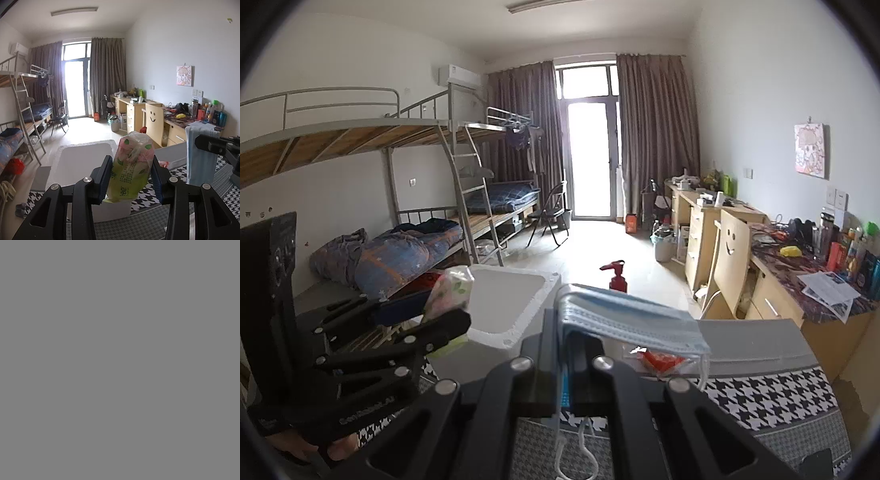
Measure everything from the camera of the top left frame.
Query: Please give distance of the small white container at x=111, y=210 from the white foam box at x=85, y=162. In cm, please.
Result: Estimated: 16.1 centimetres.
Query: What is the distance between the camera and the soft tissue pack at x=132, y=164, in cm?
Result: That's 9.9 centimetres.
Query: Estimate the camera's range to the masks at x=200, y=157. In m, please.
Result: The depth is 0.115 metres.
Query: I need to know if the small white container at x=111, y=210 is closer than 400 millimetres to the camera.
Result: yes
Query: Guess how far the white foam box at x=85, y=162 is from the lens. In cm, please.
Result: About 31.2 centimetres from the camera.
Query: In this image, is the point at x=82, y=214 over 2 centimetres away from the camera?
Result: yes
